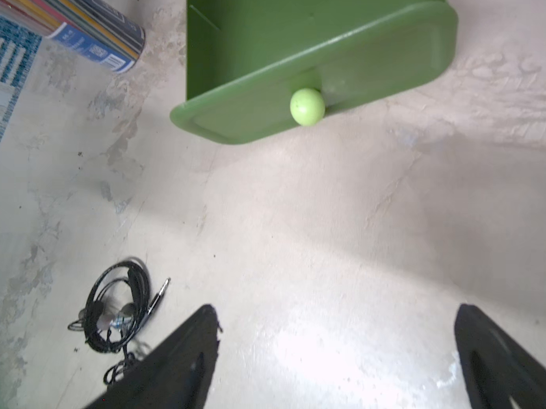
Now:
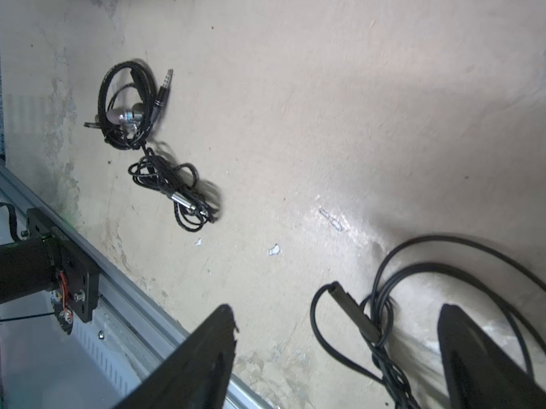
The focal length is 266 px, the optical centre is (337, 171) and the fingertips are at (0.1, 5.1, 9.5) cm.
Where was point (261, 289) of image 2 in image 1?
out of view
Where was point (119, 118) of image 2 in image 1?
[108, 324]
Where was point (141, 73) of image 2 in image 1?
[138, 276]
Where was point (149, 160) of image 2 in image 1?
[127, 364]
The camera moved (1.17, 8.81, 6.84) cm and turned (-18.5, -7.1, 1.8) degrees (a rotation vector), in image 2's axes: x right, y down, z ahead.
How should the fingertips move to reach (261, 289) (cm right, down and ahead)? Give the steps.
Match in image 1: out of view, so can't triangulate
Depth by eye: about 18.7 cm
Right of the camera: about -5.4 cm
Down from the camera: about 7.8 cm
Offset = (right, down, depth) - fingertips = (-5.4, 7.8, 18.7) - (0.1, 5.1, 9.5) = (-5.5, 2.7, 9.2) cm
Between the fingers? no
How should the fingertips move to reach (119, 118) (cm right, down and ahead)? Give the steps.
Match in image 1: (108, 324)
Lens distortion: small, but non-square pixels can throw off triangulation
Depth by eye: about 21.6 cm
Right of the camera: about -17.8 cm
Down from the camera: about -4.0 cm
Offset = (right, down, depth) - fingertips = (-17.8, -4.0, 21.6) - (0.1, 5.1, 9.5) = (-17.9, -9.1, 12.1) cm
Between the fingers? no
